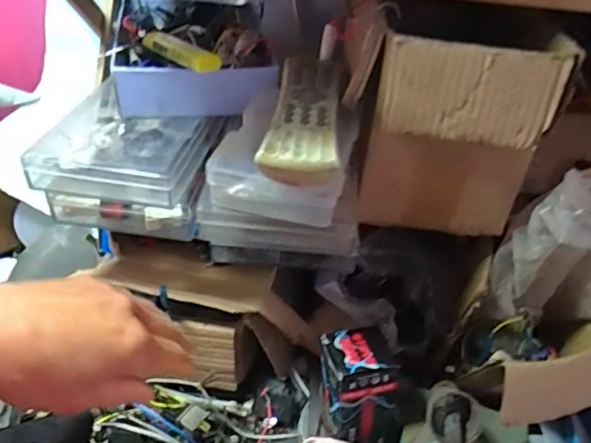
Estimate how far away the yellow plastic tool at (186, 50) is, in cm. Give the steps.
Edges: (143, 36), (218, 69)
True size across the view ≈ 6.7 cm
Size in pixels = √((218 − 143)² + (69 − 36)²) = 82 px
Focal length ≈ 530 px
Distance from the camera = focal length × true size / size in pixels = 530 × 6.7 / 82 = 43.3 cm
